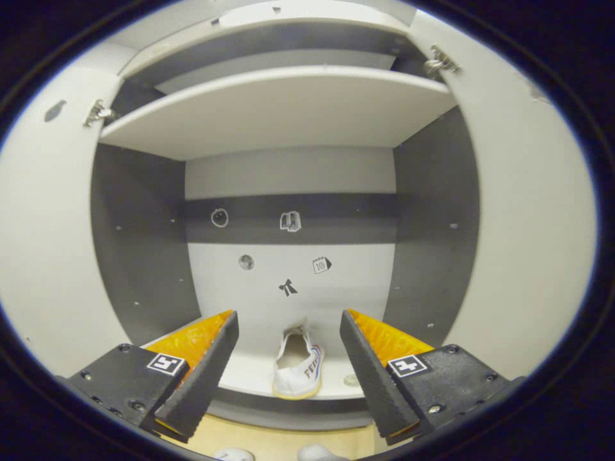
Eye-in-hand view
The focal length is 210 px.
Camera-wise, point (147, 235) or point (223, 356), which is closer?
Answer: Point (223, 356).
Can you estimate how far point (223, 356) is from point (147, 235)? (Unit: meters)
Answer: 0.343 m.
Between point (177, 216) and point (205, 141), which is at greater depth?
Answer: Point (177, 216).
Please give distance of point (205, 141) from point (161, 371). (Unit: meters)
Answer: 0.390 m.
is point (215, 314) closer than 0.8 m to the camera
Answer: Yes.
